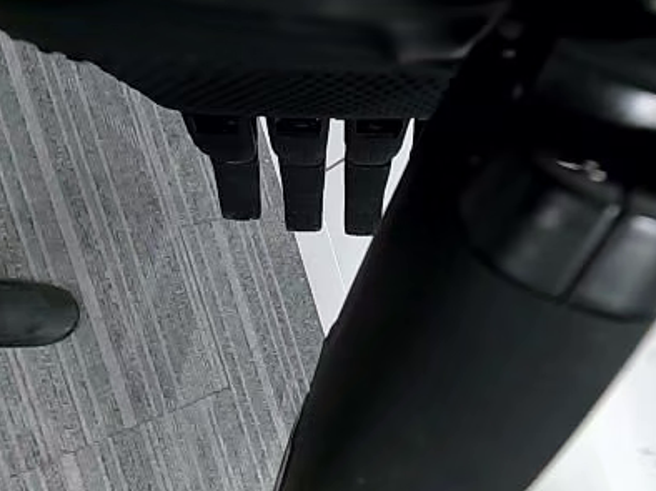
**Which one's nearer, the spot at (89, 401) or the spot at (152, 59)?**
the spot at (152, 59)

**For this image, determine the depth of the spot at (117, 160).**
60.3 cm

**I need the depth offset of the spot at (247, 297) relative to the spot at (90, 348), please.**
9.6 cm

